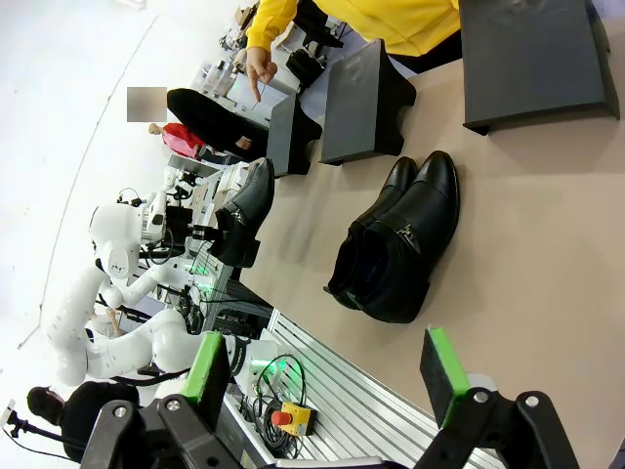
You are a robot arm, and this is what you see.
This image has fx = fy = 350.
The camera is separated from the spot at (297, 216) by 0.97 metres.
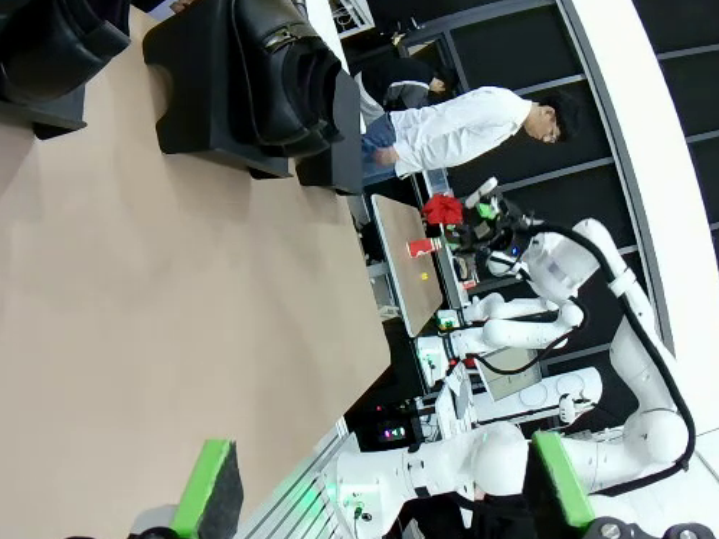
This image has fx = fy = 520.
The camera is separated from the spot at (311, 479) by 0.94 metres.
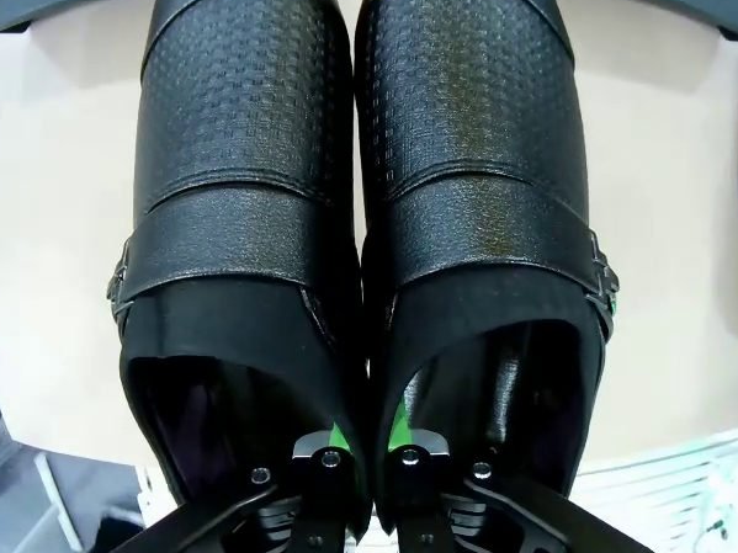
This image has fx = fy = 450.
The camera is separated from the spot at (726, 286) by 0.32 metres.
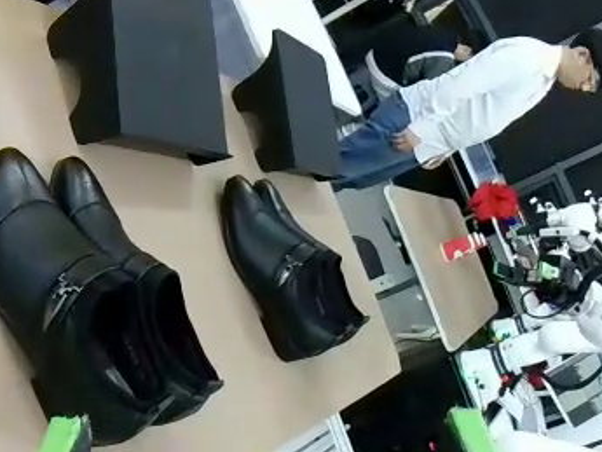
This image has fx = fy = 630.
The camera is separated from the spot at (407, 292) by 2.20 metres.
